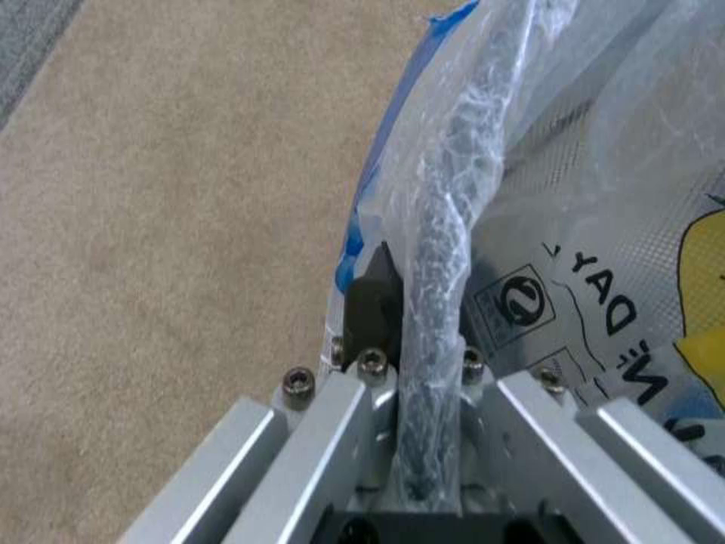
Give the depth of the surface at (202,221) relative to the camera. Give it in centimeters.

42.4 centimeters or so.

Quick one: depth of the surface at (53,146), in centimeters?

Roughly 45.6 centimeters from the viewpoint.

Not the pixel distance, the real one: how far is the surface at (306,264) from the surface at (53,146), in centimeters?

Around 34.6 centimeters, point to point.

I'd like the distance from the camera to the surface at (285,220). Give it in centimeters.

Close to 43.0 centimeters.

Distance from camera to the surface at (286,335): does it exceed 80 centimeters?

No

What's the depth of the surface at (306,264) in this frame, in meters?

About 0.418 meters.

